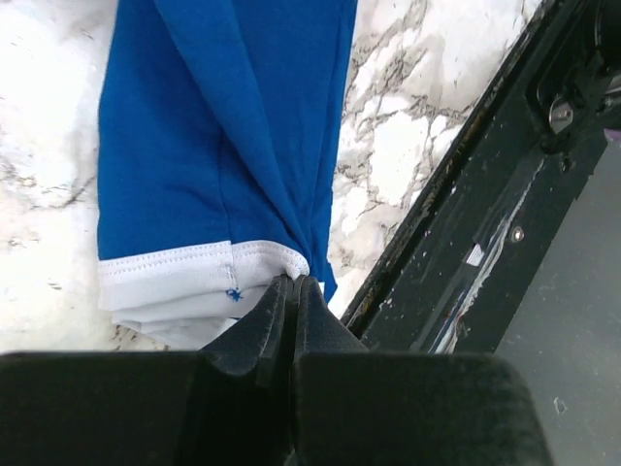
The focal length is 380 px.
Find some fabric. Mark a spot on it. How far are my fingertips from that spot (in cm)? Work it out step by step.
Where the fingertips would meet: pixel (296, 286), depth ≈ 14.9 cm
Fabric: pixel (220, 107), depth ≈ 15.0 cm
Forward = object depth - fingertip depth = 15.0 - 14.9 = 0.1 cm
Right of the fingertips ≈ -3.0 cm
Down from the fingertips ≈ -7.1 cm
Straight-line distance = √(forward² + right² + down²) = √(0.1² + (-3.0)² + (-7.1)²) = 7.7 cm
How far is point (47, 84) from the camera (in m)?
0.14
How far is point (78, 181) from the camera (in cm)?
15.3
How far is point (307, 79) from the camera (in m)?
0.18
